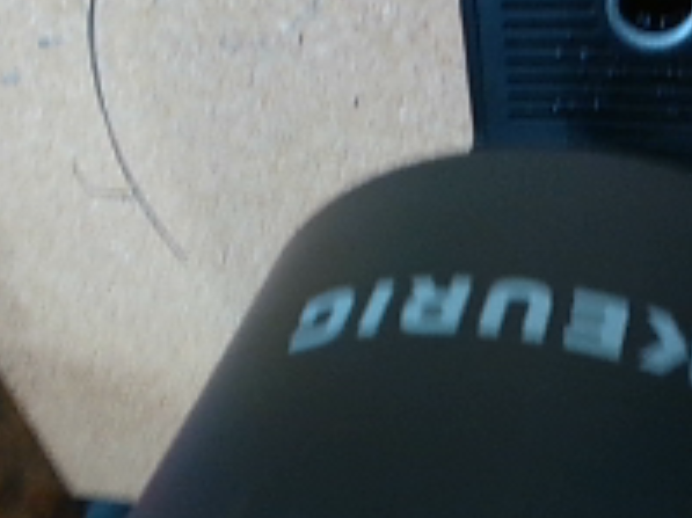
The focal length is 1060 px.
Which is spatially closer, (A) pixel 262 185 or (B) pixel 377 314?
(B) pixel 377 314

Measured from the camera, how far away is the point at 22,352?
1.905 ft

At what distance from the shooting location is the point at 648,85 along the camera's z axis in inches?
13.05

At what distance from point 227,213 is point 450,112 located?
0.391 ft

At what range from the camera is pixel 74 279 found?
0.53 metres

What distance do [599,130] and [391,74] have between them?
0.09 metres

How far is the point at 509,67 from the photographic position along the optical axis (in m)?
0.34

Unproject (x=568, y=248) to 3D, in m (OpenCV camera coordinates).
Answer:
(0.030, -0.001, 0.140)

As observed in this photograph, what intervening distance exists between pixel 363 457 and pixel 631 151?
0.834 ft

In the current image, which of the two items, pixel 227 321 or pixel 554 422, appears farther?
pixel 227 321

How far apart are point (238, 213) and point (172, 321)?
0.09 meters

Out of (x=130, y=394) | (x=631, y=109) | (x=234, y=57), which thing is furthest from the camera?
(x=130, y=394)

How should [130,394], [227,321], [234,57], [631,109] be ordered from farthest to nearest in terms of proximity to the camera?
[130,394], [227,321], [234,57], [631,109]

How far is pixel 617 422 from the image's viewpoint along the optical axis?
118mm

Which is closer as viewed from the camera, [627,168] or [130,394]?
[627,168]

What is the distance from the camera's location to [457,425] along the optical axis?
118mm

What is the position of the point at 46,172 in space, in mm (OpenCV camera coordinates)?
(-132, -38, 484)

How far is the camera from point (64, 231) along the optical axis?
506mm

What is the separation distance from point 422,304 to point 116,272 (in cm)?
39.6

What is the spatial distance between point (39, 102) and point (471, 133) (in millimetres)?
184

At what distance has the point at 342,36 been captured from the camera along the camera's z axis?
390 millimetres

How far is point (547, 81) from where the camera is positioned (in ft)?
1.12

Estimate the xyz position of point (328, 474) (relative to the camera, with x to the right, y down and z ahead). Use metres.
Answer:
(-0.002, 0.024, 0.117)
